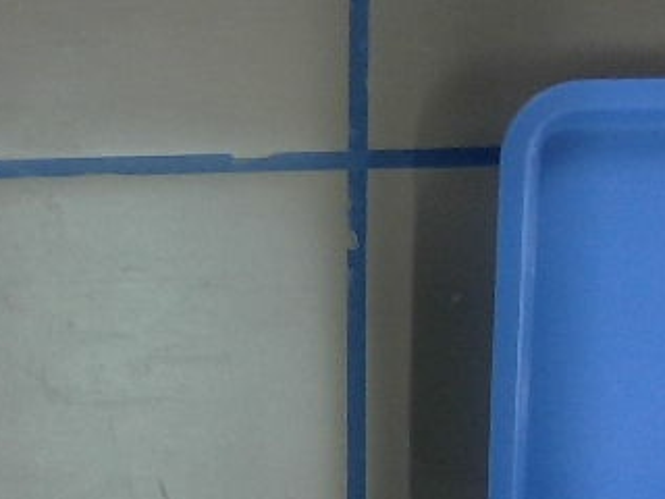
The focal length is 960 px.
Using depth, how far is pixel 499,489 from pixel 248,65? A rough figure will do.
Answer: 10 inches
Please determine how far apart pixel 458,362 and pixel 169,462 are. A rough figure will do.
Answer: 6 inches
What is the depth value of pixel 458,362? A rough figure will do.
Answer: 20 inches
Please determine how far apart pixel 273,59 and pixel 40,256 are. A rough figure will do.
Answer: 6 inches
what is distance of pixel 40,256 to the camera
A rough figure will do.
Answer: 20 inches
